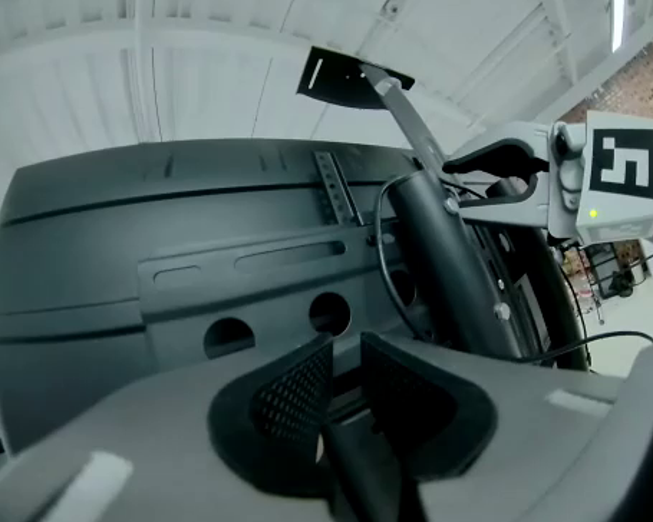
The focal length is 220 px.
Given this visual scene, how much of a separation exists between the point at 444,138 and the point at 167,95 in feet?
10.14

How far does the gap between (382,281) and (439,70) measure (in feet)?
7.47

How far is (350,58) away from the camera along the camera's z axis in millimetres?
294

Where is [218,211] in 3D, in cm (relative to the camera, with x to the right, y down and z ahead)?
(-12.3, -5.4, 23.1)

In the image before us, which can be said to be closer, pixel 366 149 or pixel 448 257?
pixel 448 257

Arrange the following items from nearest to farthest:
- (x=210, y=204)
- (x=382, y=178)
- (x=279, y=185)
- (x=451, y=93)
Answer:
(x=210, y=204) < (x=279, y=185) < (x=382, y=178) < (x=451, y=93)

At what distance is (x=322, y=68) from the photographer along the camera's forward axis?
311mm

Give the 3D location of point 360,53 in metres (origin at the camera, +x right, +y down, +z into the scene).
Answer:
(0.227, -1.477, 1.123)

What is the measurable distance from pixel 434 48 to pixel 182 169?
2068 mm

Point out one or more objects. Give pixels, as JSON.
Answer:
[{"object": "black screen", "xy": [171, 278]}]

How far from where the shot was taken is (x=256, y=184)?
0.26 meters

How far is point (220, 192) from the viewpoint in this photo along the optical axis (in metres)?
0.24

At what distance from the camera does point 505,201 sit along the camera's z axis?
0.15 metres

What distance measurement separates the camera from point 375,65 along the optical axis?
30.8cm

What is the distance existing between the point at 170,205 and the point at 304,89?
1.125 ft

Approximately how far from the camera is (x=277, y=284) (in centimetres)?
14.7

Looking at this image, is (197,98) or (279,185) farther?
(197,98)

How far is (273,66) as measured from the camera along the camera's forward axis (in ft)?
3.55
